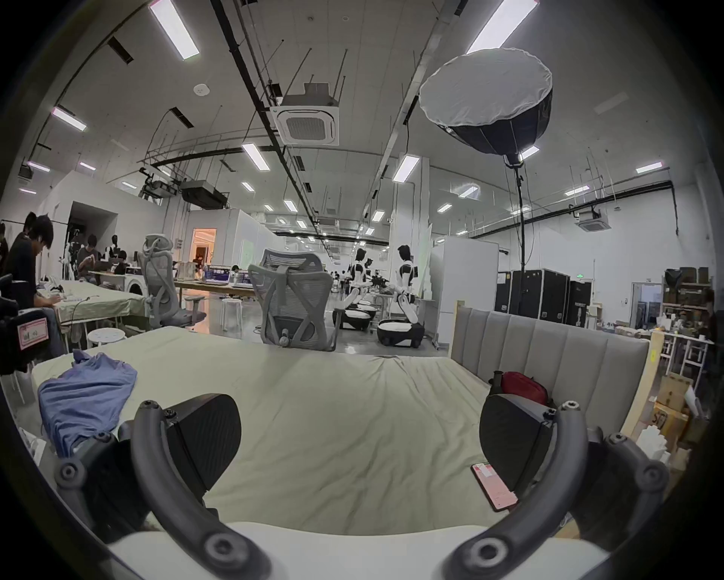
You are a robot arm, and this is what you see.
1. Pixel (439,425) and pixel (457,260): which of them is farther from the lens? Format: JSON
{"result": "pixel (457,260)"}
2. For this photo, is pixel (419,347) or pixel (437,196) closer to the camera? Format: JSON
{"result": "pixel (419,347)"}
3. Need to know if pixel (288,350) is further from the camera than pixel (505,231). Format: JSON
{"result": false}
